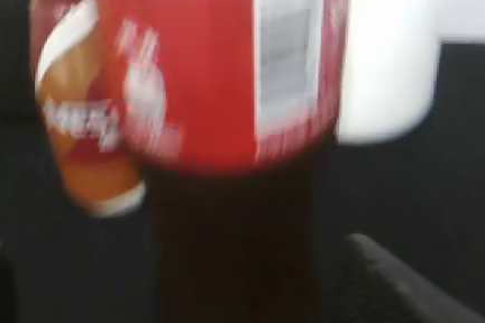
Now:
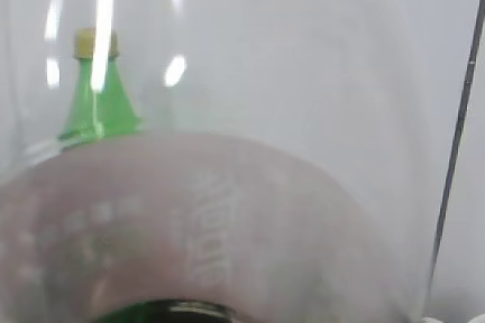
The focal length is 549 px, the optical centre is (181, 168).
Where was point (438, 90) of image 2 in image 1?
out of view
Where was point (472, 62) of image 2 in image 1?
out of view
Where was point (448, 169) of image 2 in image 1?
out of view
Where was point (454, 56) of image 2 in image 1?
out of view
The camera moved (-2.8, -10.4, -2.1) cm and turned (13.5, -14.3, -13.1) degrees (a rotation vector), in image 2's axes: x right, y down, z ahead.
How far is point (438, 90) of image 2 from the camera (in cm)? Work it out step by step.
Same point in image 1: out of view, so can't triangulate
Depth by eye ≈ 44.1 cm
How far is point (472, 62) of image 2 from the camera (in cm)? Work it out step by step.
Same point in image 1: out of view, so can't triangulate
Depth by eye ≈ 42.6 cm
